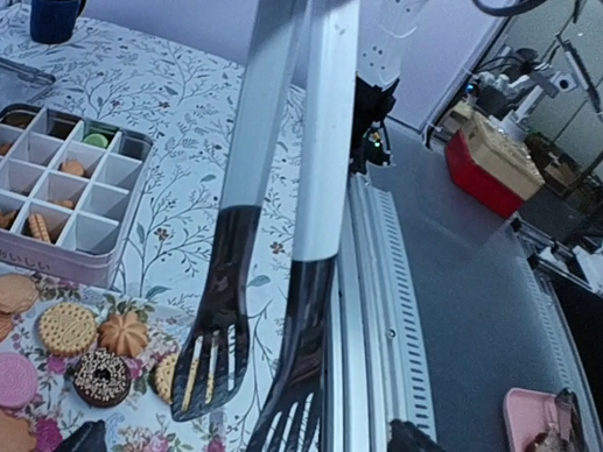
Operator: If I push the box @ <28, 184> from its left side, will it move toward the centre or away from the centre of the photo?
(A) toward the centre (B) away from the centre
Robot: (A) toward the centre
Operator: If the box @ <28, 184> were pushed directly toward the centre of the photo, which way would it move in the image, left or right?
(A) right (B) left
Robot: (A) right
